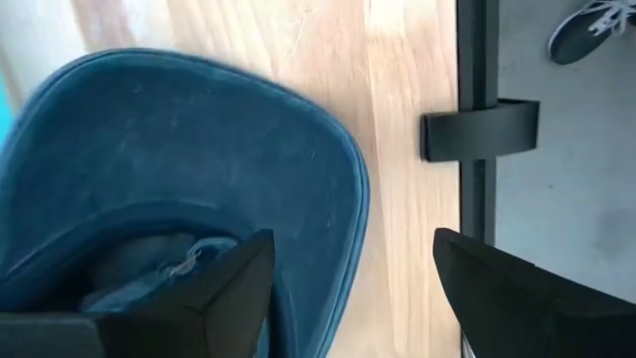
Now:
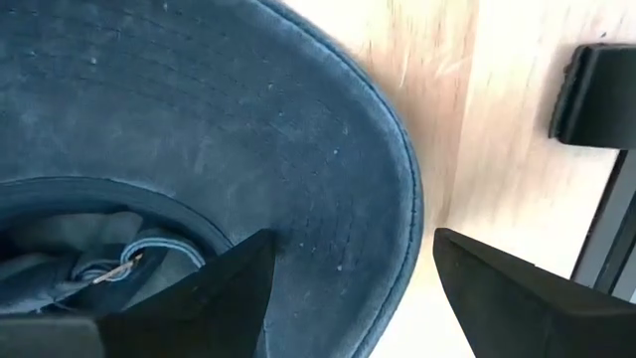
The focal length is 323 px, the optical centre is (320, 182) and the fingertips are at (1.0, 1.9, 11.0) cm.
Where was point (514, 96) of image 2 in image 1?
[399, 125]
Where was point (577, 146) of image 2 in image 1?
[438, 162]
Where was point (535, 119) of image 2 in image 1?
[413, 152]
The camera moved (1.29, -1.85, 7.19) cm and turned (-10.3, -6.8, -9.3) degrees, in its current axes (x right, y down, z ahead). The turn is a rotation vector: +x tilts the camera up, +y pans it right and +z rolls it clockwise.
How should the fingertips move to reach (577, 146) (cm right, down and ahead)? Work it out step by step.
Same point in image 1: (438, 162)
Lens distortion: small
With the camera's turn undone = (438, 162) rotated by (10.3, 6.8, 9.3) degrees = (494, 124)
Parallax in x = 494 − 577 = -83 px
Pixels from centre = 494 − 320 = 174 px
Depth = (focal length × move right − pixels from centre × move ahead) ÷ parallax = (323 × 1.29 − 174 × 7.19) ÷ (-83) = (416.67 − 1251.06) ÷ (-83) = -834.39 ÷ (-83) = 10.1 cm
Right of the camera = (x − centre x) × depth ÷ focal length = (577 − 320) × 10.1 ÷ 323 = 8.0 cm
Down from the camera = (y − centre y) × depth ÷ focal length = (146 − 182) × 10.1 ÷ 323 = -1.1 cm
From the fingertips = (right, down, depth) − fingertips = (8.0, -1.1, 10.1) − (1.0, 1.9, 11.0) = (7.0, -3.0, -0.9) cm
Between the fingers? no
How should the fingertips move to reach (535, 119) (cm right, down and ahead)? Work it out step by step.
Same point in image 1: (413, 152)
Lens distortion: small
With the camera's turn undone = (413, 152) rotated by (10.3, 6.8, 9.3) degrees = (469, 109)
Parallax in x = 469 − 535 = -66 px
Pixels from centre = 469 − 320 = 149 px
Depth = (focal length × move right − pixels from centre × move ahead) ÷ parallax = (323 × 1.29 − 149 × 7.19) ÷ (-66) = (416.67 − 1071.31) ÷ (-66) = -654.64 ÷ (-66) = 9.9 cm
Right of the camera = (x − centre x) × depth ÷ focal length = (535 − 320) × 9.9 ÷ 323 = 6.6 cm
Down from the camera = (y − centre y) × depth ÷ focal length = (119 − 182) × 9.9 ÷ 323 = -1.9 cm
From the fingertips = (right, down, depth) − fingertips = (6.6, -1.9, 9.9) − (1.0, 1.9, 11.0) = (5.6, -3.8, -1.1) cm
Between the fingers? no
